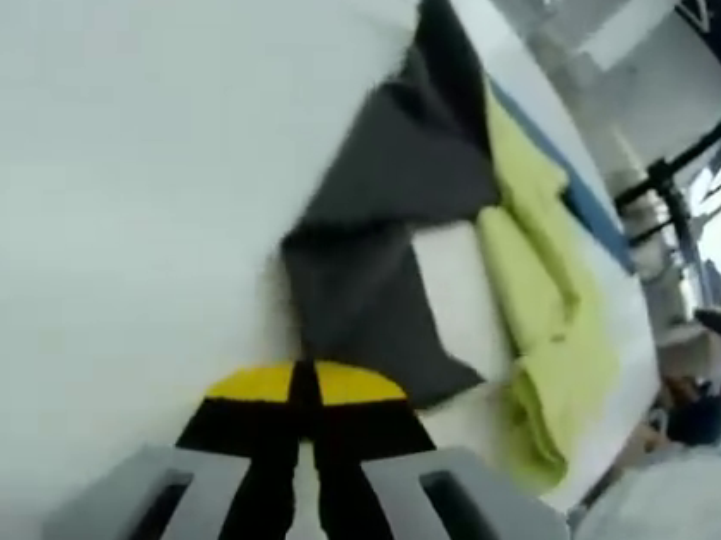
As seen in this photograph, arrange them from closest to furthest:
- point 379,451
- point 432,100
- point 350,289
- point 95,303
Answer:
1. point 379,451
2. point 95,303
3. point 350,289
4. point 432,100

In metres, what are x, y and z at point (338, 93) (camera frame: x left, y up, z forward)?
(0.011, 0.106, 0.204)

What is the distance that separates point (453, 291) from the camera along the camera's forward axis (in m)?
0.192

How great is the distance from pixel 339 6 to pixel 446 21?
0.096m

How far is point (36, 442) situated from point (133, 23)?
201 millimetres

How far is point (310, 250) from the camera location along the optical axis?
0.485 ft

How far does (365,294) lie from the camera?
15.1 centimetres

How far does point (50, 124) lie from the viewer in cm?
9.7

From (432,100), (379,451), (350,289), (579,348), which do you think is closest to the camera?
(379,451)

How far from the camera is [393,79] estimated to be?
23.2 cm

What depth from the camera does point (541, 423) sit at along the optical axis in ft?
0.530

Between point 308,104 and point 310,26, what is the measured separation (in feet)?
0.293

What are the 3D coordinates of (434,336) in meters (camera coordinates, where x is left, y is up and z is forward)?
(-0.035, -0.031, 0.166)

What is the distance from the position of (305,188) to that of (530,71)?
0.677m

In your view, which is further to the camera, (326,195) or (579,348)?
(579,348)

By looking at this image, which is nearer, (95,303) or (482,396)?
(95,303)

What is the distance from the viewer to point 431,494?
63 millimetres

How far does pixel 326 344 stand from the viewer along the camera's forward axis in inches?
5.19

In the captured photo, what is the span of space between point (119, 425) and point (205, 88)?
0.151 meters

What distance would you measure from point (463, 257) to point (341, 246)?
87 millimetres

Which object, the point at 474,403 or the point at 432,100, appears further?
the point at 432,100

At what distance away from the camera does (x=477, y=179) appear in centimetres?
24.4

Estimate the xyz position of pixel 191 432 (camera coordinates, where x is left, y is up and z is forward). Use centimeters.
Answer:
(3.5, -3.8, 6.9)
